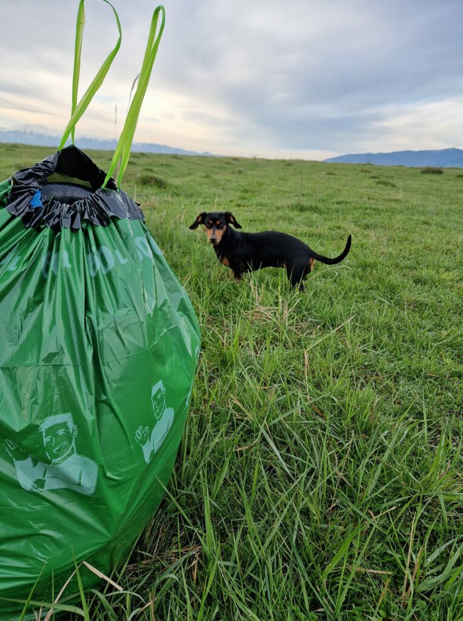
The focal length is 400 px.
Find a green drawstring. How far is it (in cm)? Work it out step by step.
Pixel: (136, 99)
Endpoints: (104, 186), (162, 6)
Size in the image = sqrt((162 - 104)**2 + (186 - 6)**2) = 189 px
Actual size ~ 23.2 cm
Distance = focal length * actual size / size in the image = 400 * 23.2 / 189 = 49.1 cm
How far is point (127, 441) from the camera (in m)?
0.473
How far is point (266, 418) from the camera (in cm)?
66.2
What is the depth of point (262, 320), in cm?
98.2
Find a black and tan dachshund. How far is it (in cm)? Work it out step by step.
Pixel: (260, 248)
Endpoints: (189, 227), (337, 262)
Size in the image = sqrt((337 - 189)**2 + (262 - 227)**2) = 152 px
Actual size ~ 49.8 cm
Distance = focal length * actual size / size in the image = 400 * 49.8 / 152 = 131.1 cm
